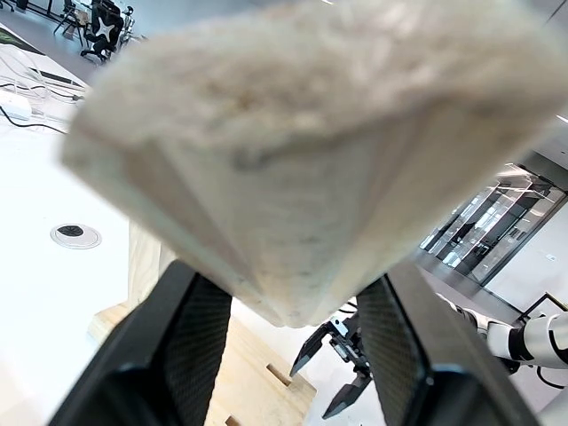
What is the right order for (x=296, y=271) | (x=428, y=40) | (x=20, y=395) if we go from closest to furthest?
(x=428, y=40), (x=296, y=271), (x=20, y=395)

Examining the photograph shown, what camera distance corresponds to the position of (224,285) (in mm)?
73

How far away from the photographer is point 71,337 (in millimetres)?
275

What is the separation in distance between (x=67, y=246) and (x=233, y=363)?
0.277m

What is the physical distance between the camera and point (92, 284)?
33.8cm

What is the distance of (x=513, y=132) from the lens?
39mm

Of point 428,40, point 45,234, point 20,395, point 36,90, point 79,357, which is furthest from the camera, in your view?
point 36,90

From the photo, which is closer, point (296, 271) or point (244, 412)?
point (296, 271)

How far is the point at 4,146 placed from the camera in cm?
47.9

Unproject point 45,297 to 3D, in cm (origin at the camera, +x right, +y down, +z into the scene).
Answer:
(-26.9, 7.3, 29.5)

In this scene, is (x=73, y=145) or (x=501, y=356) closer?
(x=73, y=145)

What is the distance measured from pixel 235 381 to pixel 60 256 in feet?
0.908

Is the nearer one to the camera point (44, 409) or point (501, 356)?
point (44, 409)

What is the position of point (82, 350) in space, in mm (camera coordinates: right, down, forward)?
(-209, 119, 271)

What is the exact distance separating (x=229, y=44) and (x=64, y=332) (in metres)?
0.348

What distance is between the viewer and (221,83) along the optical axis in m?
0.042

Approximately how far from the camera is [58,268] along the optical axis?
13.09 inches

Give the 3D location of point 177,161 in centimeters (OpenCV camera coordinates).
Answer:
(-1.7, -1.1, 4.1)

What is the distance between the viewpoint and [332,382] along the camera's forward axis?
1.315 feet

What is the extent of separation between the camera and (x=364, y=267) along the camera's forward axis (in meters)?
0.062

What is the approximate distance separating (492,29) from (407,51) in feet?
0.044

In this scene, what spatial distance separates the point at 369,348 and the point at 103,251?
16.92 inches

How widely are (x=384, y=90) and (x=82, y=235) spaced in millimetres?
478
